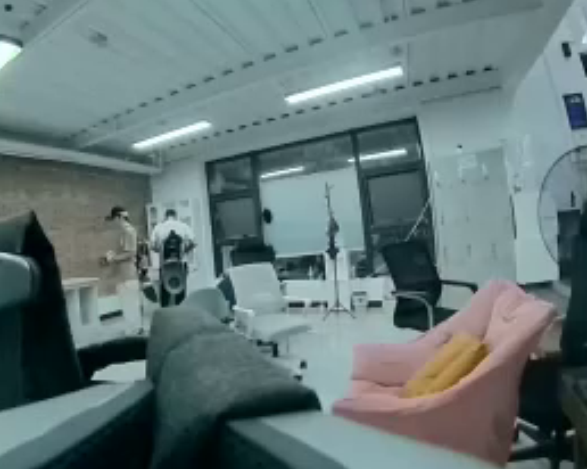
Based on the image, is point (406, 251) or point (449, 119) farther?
point (449, 119)

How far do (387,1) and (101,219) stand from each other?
192.25 inches

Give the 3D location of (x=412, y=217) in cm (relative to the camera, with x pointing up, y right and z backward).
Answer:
(24.0, 178.4, -533.8)

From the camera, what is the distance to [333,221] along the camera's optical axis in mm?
4763

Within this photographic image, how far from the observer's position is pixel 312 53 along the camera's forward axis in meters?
3.243

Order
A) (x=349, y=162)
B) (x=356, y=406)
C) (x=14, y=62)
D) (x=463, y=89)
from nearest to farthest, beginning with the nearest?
(x=356, y=406), (x=14, y=62), (x=463, y=89), (x=349, y=162)

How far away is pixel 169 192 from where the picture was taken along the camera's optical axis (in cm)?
557.2

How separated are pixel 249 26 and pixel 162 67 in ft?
3.355

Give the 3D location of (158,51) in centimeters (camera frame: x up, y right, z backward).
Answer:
(175.2, -117.8, -280.2)

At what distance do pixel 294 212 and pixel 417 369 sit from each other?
438.4 cm

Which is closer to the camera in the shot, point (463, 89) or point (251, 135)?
point (463, 89)

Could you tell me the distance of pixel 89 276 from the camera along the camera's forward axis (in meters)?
4.638

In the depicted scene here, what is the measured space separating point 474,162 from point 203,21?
354.7 centimetres

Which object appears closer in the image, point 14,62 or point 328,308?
point 14,62

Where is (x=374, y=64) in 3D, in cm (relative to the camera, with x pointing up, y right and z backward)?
(197.2, 104.8, -400.6)

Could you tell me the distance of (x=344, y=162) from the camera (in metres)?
5.464

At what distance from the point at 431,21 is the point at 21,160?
16.622 feet

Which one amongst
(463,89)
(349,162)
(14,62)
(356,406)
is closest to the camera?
(356,406)

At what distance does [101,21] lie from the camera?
6.998 feet

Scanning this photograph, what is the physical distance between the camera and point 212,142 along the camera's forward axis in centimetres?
571.2

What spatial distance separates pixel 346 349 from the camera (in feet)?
11.319

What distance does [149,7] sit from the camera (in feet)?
7.147

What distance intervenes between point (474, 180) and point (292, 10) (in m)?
2.999
